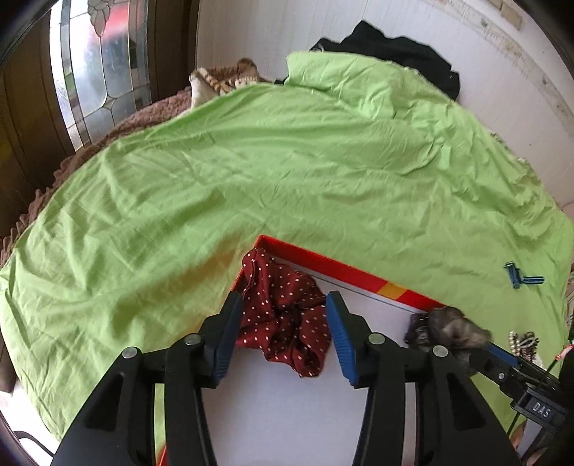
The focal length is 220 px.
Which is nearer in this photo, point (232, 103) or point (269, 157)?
point (269, 157)

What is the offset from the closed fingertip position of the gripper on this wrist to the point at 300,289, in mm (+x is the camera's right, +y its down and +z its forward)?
(11, 1, 28)

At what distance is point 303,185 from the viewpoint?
0.27 m

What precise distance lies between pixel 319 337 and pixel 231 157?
9.78 inches

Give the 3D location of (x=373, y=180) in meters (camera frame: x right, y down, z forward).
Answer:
(0.139, -0.093, 0.316)

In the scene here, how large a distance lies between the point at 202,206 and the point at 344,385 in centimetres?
21.3

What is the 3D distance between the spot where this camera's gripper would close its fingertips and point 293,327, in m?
0.03

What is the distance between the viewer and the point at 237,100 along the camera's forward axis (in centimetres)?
33.5

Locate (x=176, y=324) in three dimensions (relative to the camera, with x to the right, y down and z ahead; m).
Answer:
(-0.085, 0.067, 0.149)

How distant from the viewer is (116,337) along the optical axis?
123 millimetres

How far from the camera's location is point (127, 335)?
0.13 meters

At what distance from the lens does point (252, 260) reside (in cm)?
16.1

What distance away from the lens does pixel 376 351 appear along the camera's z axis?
68 mm

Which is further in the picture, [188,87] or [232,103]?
[188,87]

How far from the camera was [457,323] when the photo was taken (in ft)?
0.46

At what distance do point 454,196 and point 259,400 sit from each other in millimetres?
506

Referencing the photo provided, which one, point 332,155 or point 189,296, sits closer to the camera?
point 189,296

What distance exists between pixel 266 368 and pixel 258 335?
0.04 meters

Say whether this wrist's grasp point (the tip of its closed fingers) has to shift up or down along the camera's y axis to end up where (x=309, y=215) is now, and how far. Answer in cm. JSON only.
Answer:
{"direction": "up", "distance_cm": 6.1}

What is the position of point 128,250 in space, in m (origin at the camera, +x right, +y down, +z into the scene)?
(-0.144, 0.009, 0.165)

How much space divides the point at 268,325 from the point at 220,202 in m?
0.14

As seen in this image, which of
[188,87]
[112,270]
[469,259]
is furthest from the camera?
[188,87]

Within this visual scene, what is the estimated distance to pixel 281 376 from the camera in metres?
0.15

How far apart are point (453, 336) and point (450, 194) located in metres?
0.37

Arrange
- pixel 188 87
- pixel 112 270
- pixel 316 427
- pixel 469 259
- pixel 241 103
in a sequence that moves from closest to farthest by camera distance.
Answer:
pixel 316 427 < pixel 112 270 < pixel 469 259 < pixel 241 103 < pixel 188 87

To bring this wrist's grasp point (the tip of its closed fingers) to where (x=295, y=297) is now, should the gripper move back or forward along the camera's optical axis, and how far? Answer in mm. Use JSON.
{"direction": "forward", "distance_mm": 26}

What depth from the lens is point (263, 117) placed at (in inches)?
13.12
